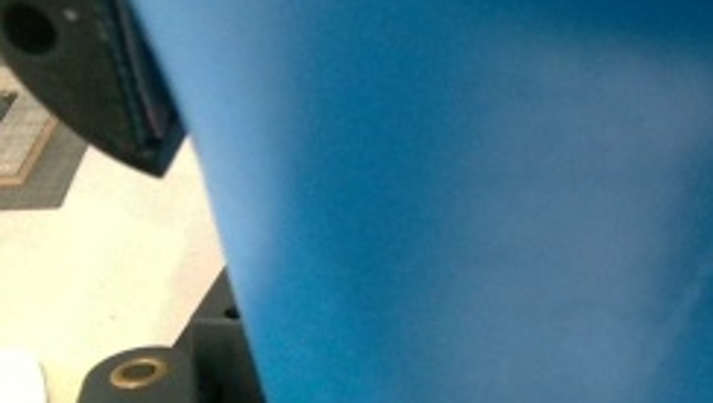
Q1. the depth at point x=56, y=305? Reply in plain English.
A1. 41.7 cm or so.

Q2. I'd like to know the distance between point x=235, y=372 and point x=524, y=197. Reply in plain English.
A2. They're about 5.2 cm apart.

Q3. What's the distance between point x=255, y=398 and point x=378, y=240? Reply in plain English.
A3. They're about 4.3 cm apart.

